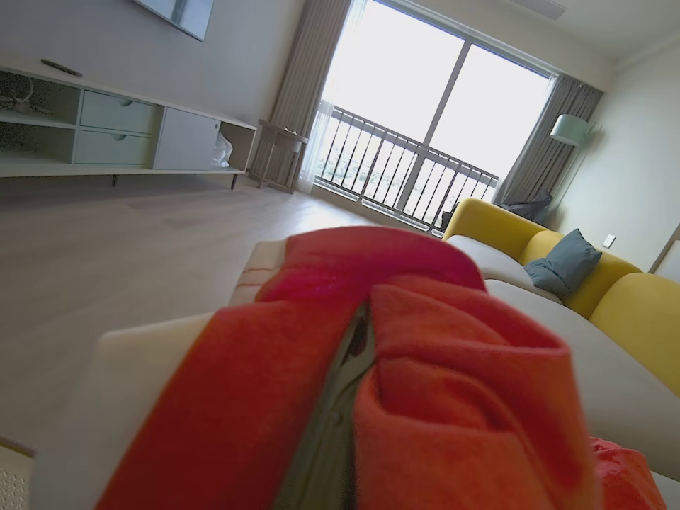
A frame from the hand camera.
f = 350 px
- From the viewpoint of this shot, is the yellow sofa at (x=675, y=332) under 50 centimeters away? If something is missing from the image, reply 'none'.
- no
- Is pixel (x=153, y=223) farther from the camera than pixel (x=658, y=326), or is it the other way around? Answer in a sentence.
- As for pixel (x=153, y=223) and pixel (x=658, y=326), the farther away is pixel (x=153, y=223).
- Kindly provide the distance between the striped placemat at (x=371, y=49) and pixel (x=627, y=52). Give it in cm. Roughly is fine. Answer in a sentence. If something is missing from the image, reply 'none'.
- none
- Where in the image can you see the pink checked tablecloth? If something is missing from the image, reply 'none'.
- none
